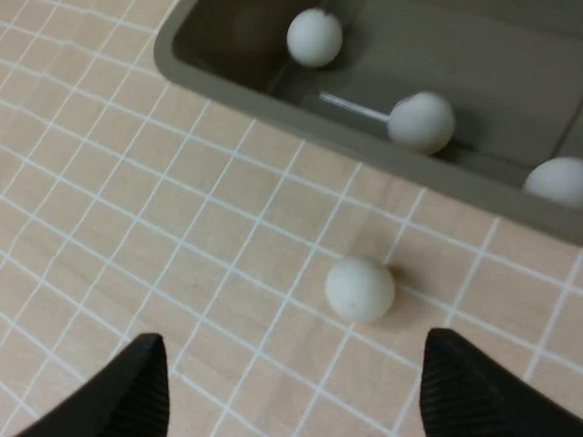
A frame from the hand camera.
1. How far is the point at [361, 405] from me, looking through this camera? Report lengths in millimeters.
318
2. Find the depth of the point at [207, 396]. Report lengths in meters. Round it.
0.35
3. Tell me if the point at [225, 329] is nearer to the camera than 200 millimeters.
No.
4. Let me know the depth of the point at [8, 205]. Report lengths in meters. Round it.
0.48
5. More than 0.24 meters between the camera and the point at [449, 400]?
No.
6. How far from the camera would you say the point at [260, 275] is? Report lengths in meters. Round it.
0.37
